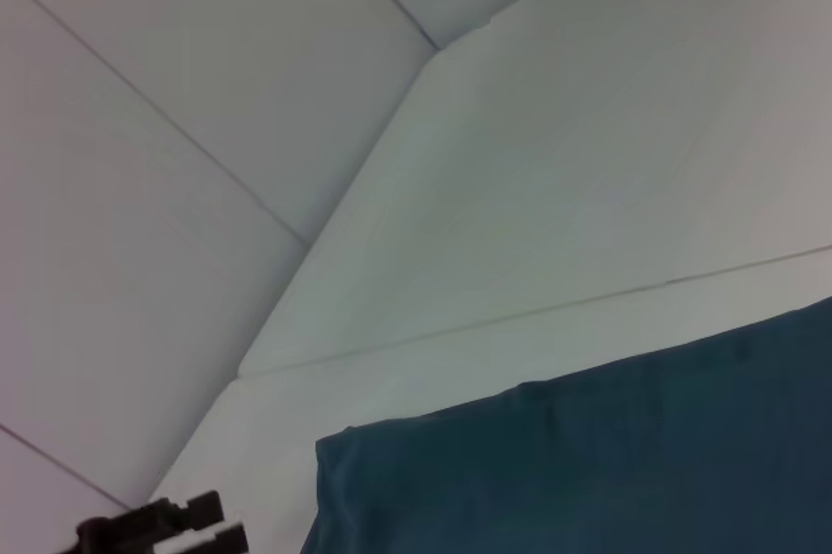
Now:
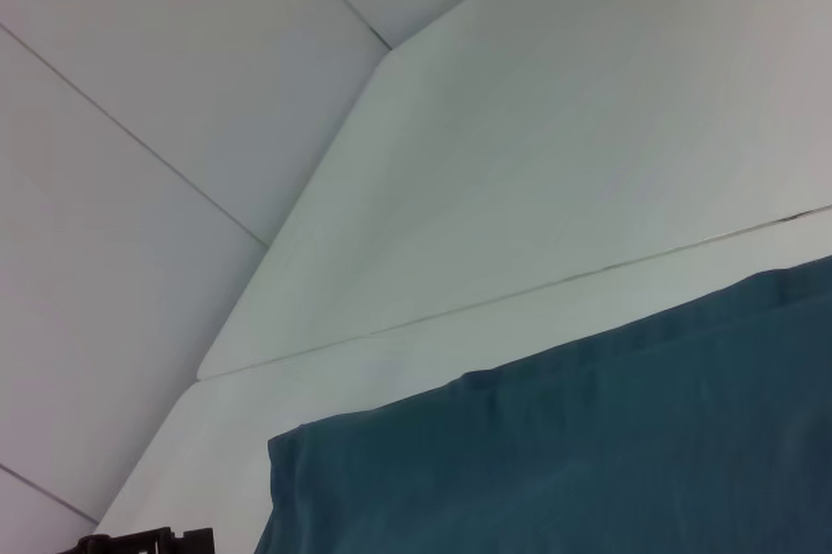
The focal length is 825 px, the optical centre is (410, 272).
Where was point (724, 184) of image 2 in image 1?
[799, 200]
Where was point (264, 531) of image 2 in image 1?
[310, 534]
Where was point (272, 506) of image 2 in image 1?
[318, 510]
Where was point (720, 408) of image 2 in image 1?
[798, 434]
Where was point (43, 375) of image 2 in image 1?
[88, 367]
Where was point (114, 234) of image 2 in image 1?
[160, 228]
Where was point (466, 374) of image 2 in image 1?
[523, 384]
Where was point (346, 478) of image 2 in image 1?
[395, 484]
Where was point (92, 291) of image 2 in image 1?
[138, 284]
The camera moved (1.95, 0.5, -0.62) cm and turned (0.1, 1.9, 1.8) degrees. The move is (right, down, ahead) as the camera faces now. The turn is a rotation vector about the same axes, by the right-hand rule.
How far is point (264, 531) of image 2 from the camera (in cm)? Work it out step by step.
Same point in image 1: (310, 534)
Lens distortion: small
With the camera's turn undone = (310, 534) rotated by (-0.1, -1.9, -1.8) degrees = (290, 540)
Parallax in x = 290 - 264 = 26 px
Pixels from centre = 290 - 410 = -120 px
Depth = (focal length * move right - pixels from centre * move ahead) / parallax = (825 * 1.95 - (-120) * (-0.62)) / 26 = (1608.75 - 74.4) / 26 = 1534.35 / 26 = 59.0 cm
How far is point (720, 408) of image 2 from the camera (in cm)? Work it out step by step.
Same point in image 1: (798, 434)
Lens distortion: small
With the camera's turn undone = (798, 434) rotated by (-0.1, -1.9, -1.8) degrees = (770, 421)
Parallax in x = 770 - 720 = 50 px
Pixels from centre = 770 - 410 = 360 px
Depth = (focal length * move right - pixels from centre * move ahead) / parallax = (825 * 1.95 - 360 * (-0.62)) / 50 = (1608.75 - (-223.2)) / 50 = 1831.95 / 50 = 36.6 cm
